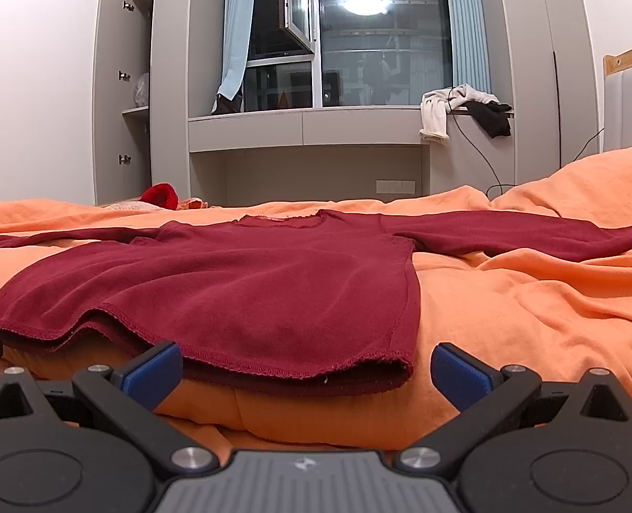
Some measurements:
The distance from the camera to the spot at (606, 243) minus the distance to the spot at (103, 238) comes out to -15.7 cm.
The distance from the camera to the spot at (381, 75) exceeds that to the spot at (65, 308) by 231.4 cm.
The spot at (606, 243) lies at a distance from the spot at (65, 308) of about 56.6 cm.
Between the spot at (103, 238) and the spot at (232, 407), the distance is 42.8 cm.
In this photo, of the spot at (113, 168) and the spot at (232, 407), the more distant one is the spot at (113, 168).
